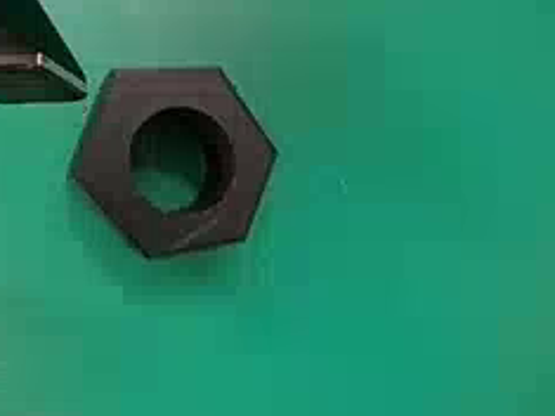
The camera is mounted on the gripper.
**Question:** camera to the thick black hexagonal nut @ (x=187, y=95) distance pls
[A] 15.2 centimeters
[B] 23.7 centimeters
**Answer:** B

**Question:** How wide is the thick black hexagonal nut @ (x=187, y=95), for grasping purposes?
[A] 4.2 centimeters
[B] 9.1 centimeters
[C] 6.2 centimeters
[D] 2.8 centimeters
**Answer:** B

